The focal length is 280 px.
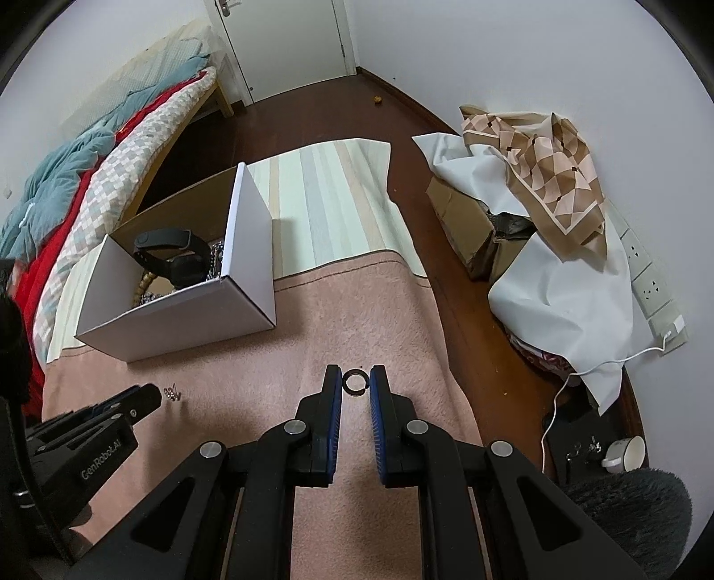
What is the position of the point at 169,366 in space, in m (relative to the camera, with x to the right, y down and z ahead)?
(-0.157, 0.054, 0.190)

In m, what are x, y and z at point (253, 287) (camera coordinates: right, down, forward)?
(-0.064, -0.010, 0.164)

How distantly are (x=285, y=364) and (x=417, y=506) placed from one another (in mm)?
125

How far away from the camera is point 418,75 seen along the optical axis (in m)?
0.93

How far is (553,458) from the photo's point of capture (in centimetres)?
42.3

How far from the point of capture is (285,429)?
7.4 cm

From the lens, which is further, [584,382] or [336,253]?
[584,382]

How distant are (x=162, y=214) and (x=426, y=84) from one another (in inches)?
48.91

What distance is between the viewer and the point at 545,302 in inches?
18.00

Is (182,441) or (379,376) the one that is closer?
(379,376)

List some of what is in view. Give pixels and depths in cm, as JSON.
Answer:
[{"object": "pink blanket", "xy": [383, 312], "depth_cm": 18.7}, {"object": "white box", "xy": [187, 307], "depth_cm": 14.7}, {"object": "striped mat", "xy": [330, 200], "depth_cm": 24.8}]

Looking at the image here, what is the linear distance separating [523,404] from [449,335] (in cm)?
24.8

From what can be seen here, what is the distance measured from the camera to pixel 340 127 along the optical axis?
45.75 inches

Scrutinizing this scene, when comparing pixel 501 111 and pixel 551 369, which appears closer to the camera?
pixel 551 369

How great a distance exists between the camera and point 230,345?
192mm

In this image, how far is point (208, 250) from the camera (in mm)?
219

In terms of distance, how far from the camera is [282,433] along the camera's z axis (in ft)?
0.24

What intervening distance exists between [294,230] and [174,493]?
22.2cm
